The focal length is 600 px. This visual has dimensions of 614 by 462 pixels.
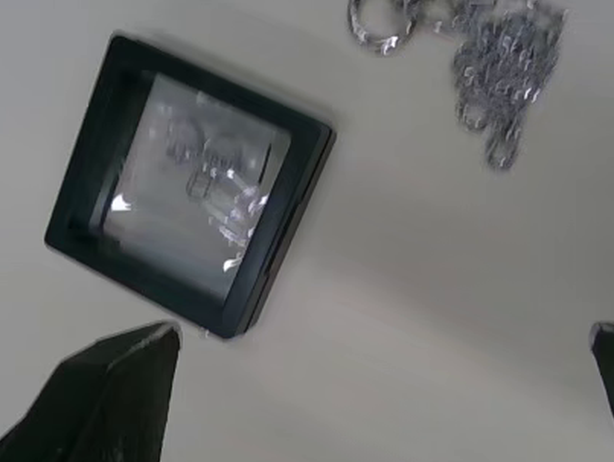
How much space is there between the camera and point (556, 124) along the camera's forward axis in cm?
16.4

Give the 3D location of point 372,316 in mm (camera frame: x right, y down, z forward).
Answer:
(21, 27, 183)

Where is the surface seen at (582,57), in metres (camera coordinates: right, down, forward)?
(0.075, -0.047, 0.161)

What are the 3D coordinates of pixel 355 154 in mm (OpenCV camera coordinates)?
(15, -23, 183)

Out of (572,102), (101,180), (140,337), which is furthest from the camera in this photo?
(101,180)

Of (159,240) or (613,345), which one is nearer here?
(613,345)

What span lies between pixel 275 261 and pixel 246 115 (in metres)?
0.044

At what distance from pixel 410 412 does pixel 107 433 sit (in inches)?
4.81

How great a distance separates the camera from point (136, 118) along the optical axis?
0.188 metres

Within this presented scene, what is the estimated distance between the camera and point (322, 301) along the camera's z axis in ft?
0.621

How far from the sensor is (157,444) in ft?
0.303

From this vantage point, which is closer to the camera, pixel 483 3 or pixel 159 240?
pixel 483 3

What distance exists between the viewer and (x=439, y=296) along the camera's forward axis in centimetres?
17.5

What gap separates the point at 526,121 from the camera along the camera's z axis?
0.546ft

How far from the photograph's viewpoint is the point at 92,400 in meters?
0.068

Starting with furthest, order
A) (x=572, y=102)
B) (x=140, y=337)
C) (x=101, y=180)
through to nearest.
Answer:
(x=101, y=180) > (x=572, y=102) > (x=140, y=337)

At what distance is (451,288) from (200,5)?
0.387ft

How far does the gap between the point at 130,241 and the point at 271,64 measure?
72mm

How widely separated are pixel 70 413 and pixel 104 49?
6.63 inches

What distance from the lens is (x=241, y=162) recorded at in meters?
0.181

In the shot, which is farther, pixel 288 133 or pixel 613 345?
pixel 288 133

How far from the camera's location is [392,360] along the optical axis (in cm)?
18.0

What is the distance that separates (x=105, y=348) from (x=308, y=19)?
13.2 cm
